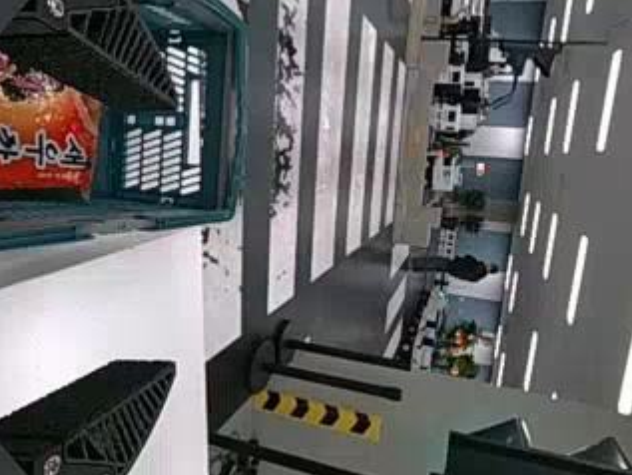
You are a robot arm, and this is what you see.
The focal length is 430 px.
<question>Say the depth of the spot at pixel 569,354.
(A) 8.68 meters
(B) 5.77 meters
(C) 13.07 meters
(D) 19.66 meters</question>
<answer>B</answer>
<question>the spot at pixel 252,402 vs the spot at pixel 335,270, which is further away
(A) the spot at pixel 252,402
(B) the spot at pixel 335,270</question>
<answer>B</answer>
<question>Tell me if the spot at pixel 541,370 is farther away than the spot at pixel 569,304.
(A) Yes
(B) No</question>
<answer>A</answer>
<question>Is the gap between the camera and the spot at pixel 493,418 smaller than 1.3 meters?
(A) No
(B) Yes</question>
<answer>A</answer>
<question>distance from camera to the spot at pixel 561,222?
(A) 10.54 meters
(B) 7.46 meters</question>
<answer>B</answer>
